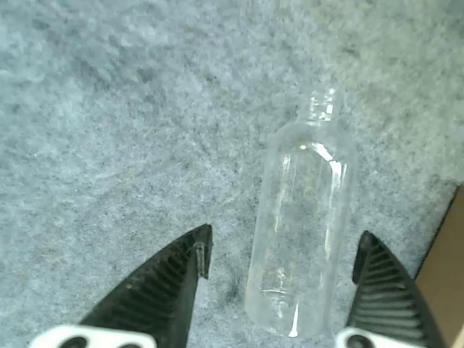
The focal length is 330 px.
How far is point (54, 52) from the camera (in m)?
0.154
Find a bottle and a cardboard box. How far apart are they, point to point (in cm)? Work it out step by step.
Bottle: at (307, 186), depth ≈ 17.9 cm
Cardboard box: at (440, 278), depth ≈ 17.7 cm
Offset across the image ≈ 8.7 cm
Depth offset = 17.9 - 17.7 = 0.2 cm
Straight-line distance = sqrt(offset across the image^2 + depth offset^2) = sqrt(8.7^2 + 0.2^2) = 8.7 cm
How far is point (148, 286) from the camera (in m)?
0.093
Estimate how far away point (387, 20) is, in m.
0.171
